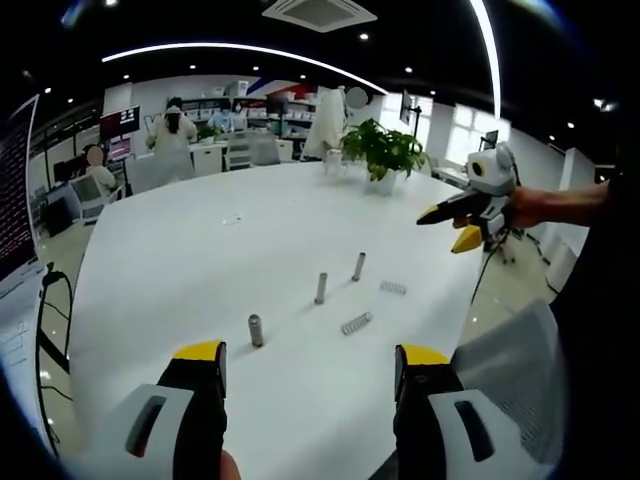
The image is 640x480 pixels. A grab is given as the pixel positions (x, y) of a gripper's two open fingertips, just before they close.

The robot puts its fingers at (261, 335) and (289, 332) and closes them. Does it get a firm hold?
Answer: No

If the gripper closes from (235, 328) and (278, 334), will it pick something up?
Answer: Yes

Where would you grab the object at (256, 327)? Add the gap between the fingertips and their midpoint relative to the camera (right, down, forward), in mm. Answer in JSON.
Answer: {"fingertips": [[242, 334], [270, 330]], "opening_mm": 37, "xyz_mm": [-74, 106, 246]}

